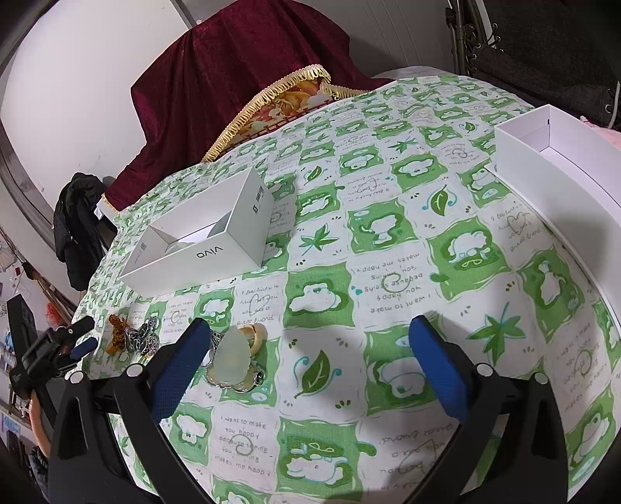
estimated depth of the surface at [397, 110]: 27.6 centimetres
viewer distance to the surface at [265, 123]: 44.7 centimetres
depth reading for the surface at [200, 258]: 17.9 centimetres
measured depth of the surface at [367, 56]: 51.2 centimetres
